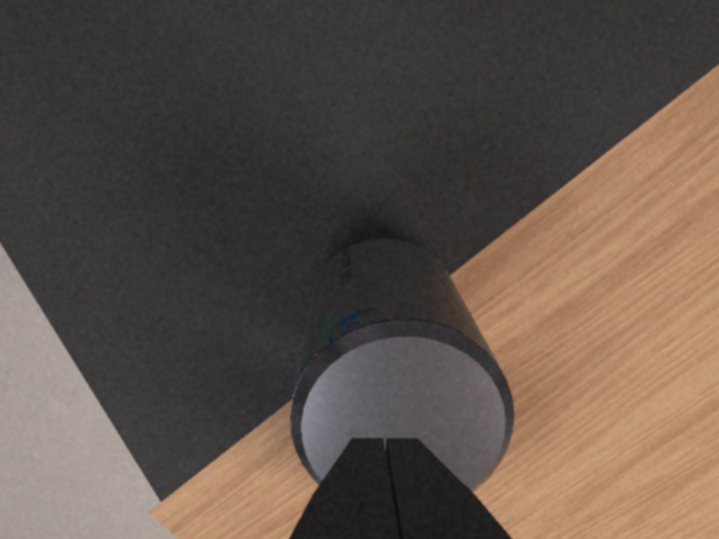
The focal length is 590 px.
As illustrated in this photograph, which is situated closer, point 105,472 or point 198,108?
point 198,108

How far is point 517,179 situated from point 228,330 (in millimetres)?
159

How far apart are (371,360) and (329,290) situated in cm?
6.0

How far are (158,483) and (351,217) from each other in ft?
0.606

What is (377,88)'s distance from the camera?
26.6 centimetres

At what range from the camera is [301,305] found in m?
0.296

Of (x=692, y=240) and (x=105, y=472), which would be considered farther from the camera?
(x=105, y=472)

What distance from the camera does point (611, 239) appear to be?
29.0 centimetres

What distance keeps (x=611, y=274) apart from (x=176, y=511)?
0.875 ft

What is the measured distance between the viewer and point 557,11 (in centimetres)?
25.9

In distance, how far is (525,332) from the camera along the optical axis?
11.94 inches

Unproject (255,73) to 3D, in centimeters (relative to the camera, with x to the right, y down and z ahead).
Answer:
(-4.6, -8.7, 26.3)

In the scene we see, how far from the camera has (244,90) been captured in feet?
0.869

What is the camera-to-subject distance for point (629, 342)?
30.6cm

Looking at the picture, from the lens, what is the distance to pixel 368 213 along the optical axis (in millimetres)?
283

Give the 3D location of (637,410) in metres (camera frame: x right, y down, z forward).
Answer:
(0.147, 0.075, 0.318)

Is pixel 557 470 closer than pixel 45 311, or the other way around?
pixel 45 311
